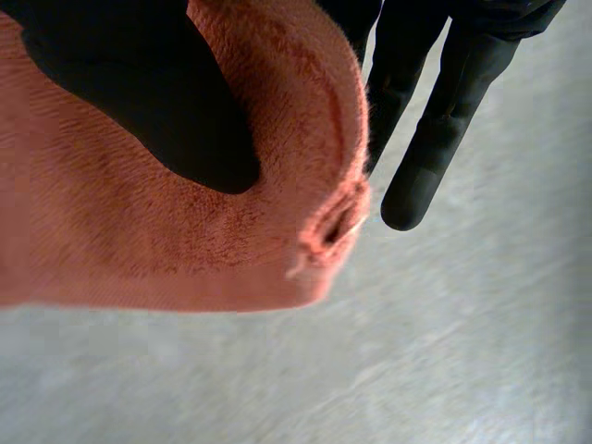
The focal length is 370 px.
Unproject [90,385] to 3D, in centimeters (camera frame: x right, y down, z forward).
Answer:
(-34.2, 28.1, 60.9)

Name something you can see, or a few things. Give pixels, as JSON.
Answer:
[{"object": "towel", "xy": [166, 240]}]

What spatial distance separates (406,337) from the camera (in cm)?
89.5

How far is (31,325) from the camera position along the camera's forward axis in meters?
0.545

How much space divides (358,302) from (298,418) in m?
0.306

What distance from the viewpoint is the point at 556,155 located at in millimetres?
927

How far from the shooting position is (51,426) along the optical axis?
0.603 metres

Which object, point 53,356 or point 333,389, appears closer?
point 53,356

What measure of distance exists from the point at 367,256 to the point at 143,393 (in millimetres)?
501

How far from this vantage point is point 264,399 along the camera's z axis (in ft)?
2.524

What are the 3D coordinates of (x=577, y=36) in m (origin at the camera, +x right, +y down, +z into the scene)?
(0.653, -0.419, 0.829)

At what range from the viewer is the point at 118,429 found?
65.5 centimetres

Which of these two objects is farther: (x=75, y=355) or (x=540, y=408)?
(x=540, y=408)

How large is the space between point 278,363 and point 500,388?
32.99 inches

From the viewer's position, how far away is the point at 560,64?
831 mm

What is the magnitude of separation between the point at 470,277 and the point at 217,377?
0.661m

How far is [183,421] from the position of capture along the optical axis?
70.5 cm

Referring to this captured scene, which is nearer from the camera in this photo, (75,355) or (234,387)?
(75,355)
